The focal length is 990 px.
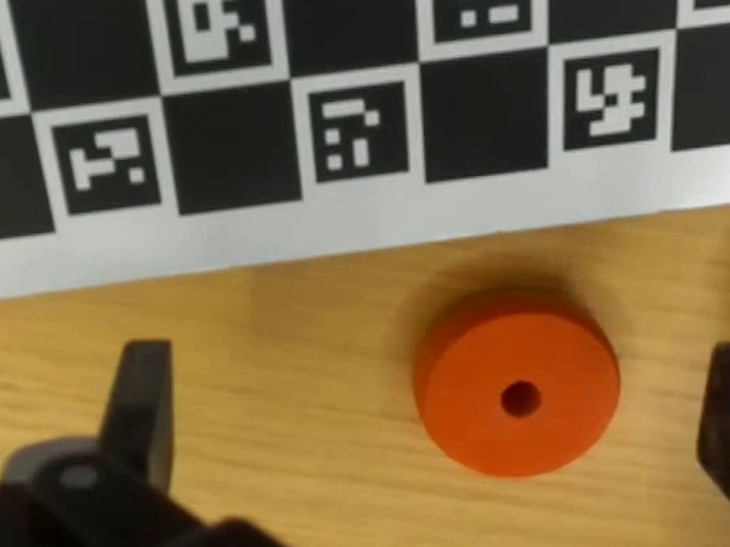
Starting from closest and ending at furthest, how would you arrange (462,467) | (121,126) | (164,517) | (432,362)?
(164,517) < (121,126) < (432,362) < (462,467)

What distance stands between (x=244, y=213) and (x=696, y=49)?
0.243 ft

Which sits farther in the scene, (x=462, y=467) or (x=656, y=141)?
(x=462, y=467)

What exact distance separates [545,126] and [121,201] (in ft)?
0.221

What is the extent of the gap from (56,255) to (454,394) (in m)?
0.075

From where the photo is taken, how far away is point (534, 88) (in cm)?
15.6

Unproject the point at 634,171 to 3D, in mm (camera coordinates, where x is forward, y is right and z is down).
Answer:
(165, 43, -17)

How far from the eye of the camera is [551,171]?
0.162 meters

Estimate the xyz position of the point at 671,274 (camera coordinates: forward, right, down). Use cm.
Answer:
(18.8, 5.5, 0.0)

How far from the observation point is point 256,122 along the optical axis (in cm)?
15.1

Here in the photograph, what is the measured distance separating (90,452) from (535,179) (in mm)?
84

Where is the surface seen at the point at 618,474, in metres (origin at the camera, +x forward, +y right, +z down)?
(0.206, 0.050, 0.040)

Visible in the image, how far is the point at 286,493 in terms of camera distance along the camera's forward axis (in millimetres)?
201

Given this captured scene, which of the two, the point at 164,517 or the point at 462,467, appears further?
the point at 462,467

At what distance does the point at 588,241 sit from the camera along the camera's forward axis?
18.4cm

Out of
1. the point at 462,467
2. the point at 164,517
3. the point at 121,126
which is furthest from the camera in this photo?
the point at 462,467

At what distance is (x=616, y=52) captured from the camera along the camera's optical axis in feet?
0.513

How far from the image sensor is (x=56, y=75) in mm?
143

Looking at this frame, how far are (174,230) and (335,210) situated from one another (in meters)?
0.026

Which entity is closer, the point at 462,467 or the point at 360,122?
the point at 360,122

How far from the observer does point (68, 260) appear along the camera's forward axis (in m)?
0.155

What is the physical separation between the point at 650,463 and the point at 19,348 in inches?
4.93

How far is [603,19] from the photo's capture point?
0.154 m
